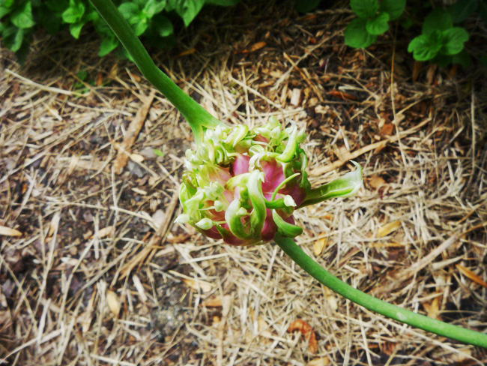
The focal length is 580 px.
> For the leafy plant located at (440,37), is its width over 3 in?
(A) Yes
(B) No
B
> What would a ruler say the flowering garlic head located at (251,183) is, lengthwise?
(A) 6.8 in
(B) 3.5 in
B
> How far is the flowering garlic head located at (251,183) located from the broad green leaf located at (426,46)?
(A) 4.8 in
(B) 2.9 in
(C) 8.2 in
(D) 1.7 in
C
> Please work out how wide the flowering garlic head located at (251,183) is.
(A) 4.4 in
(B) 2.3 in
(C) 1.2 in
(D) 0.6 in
B
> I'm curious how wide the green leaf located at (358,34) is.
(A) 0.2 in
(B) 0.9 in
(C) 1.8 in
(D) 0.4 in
B
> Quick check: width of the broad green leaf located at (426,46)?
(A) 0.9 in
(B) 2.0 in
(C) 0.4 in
A
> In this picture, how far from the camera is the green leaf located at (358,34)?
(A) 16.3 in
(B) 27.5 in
A
